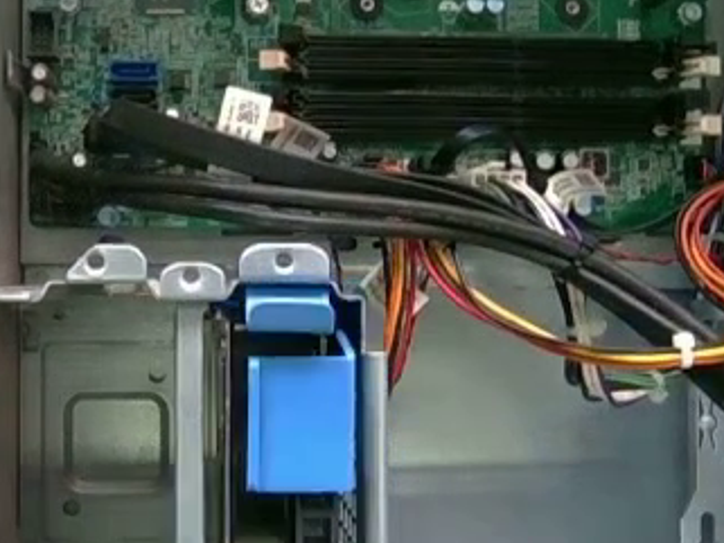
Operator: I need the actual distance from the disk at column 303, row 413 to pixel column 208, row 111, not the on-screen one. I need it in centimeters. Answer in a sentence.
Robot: As the crow flies, the disk at column 303, row 413 to pixel column 208, row 111 is 16.4 cm.
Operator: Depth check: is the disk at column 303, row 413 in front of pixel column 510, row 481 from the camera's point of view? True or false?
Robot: true
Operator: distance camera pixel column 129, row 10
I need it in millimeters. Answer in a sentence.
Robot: Seen from the camera, pixel column 129, row 10 lies at a depth of 303 mm.
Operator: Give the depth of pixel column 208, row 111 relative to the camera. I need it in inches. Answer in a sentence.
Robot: The distance between the lens and pixel column 208, row 111 is 12.1 in.
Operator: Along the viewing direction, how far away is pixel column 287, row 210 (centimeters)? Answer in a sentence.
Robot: Measured from the camera, pixel column 287, row 210 is 24.4 cm away.
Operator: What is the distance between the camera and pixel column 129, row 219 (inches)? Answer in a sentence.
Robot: Looking through the camera, pixel column 129, row 219 is about 11.9 in away.
